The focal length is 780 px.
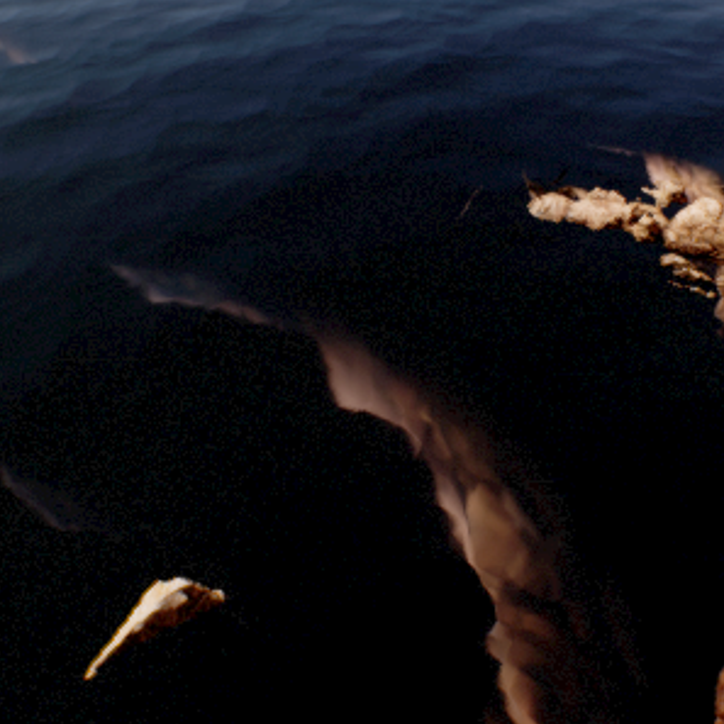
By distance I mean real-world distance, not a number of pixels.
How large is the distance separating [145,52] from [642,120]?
38981mm

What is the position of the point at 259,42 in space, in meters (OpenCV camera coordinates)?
(-8.30, -26.32, 61.84)

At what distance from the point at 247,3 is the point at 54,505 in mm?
52930

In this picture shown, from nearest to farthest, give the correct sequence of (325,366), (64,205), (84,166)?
1. (325,366)
2. (64,205)
3. (84,166)

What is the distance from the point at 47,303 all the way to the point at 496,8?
155ft

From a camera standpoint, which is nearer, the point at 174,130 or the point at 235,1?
the point at 174,130

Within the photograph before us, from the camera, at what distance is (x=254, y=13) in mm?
66526

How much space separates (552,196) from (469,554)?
2281 cm

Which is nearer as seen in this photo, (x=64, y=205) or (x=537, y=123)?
(x=64, y=205)

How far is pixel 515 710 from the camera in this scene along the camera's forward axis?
24.6m

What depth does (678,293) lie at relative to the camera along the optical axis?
121ft

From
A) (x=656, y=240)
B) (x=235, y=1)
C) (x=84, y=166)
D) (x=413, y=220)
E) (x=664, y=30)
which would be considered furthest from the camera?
(x=235, y=1)

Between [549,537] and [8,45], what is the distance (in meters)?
58.9

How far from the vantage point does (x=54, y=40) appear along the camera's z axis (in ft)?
209

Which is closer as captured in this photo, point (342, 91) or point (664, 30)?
point (342, 91)

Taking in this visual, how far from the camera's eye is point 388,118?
51.5 m

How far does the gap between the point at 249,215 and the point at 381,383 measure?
49.6 ft

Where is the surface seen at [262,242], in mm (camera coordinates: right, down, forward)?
(-5184, -6643, 42089)

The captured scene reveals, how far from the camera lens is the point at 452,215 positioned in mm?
42840

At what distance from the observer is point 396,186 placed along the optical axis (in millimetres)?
45333

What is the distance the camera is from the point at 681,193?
42.0m

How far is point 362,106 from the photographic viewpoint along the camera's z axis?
53.0 metres

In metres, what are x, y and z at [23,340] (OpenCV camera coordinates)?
(-15.14, -1.38, 37.79)
